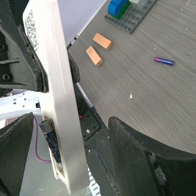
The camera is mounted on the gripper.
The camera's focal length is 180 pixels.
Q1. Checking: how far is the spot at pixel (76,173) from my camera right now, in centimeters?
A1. ~13.2cm

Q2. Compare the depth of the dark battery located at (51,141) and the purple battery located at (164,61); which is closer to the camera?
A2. The dark battery

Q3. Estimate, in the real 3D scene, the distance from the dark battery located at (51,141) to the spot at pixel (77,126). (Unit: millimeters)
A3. ~26mm

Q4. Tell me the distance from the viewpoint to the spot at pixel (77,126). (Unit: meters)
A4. ~0.131m

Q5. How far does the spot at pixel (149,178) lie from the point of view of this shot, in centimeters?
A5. ~7.2cm

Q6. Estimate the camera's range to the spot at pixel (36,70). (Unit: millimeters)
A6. ~118mm

